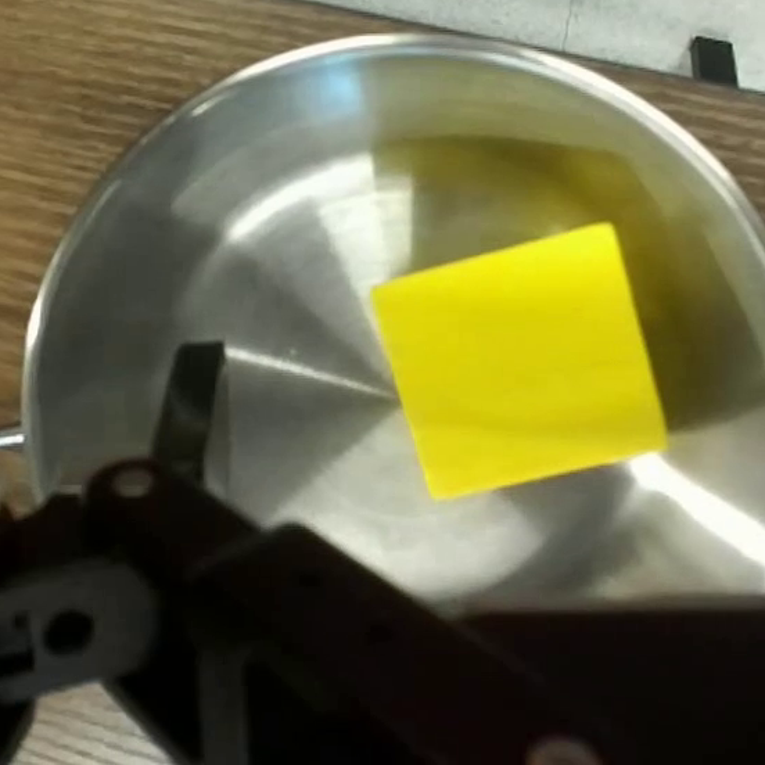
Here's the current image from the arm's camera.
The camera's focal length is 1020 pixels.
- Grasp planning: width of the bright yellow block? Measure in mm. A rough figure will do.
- 41 mm
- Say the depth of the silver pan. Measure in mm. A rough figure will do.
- 186 mm
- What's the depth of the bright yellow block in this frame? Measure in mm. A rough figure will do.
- 169 mm
